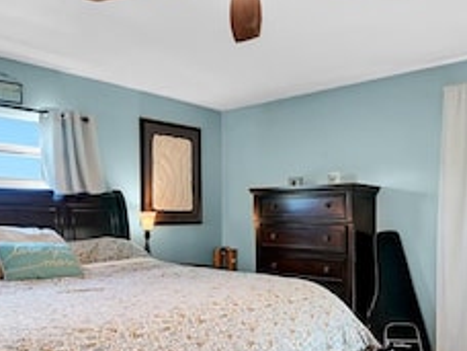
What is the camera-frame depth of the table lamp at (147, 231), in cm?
457.4
